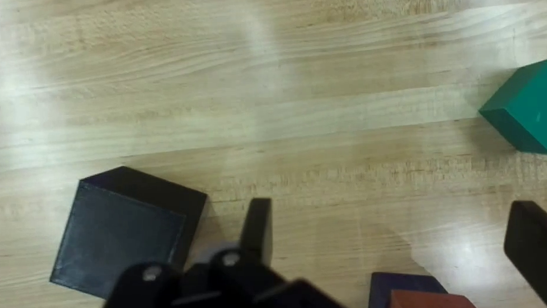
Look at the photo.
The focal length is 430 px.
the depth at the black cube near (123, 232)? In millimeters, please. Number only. 265
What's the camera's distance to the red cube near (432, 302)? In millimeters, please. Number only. 270
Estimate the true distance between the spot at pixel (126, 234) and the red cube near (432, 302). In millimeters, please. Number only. 196
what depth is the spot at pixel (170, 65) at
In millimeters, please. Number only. 323
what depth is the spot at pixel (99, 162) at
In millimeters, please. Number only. 333
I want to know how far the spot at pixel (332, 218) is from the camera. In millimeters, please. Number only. 326
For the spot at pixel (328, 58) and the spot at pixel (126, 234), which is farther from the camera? spot at pixel (328, 58)
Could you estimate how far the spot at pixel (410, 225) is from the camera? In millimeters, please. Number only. 323
